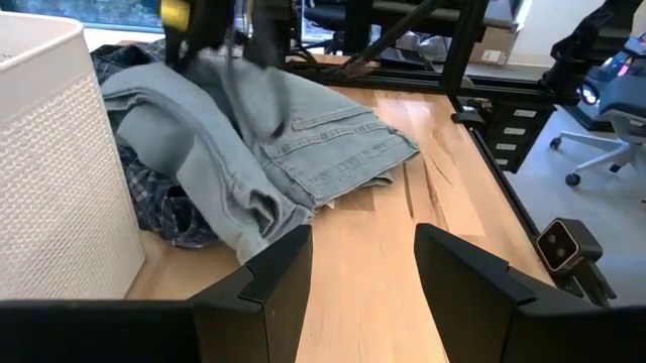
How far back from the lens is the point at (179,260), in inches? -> About 13.3 inches.
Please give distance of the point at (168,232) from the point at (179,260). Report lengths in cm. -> About 3.2 centimetres.
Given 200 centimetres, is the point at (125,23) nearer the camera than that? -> No.
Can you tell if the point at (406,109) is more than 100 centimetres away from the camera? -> No.
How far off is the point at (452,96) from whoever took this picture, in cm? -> About 68.7 centimetres.
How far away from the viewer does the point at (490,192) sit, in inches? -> About 17.9 inches.
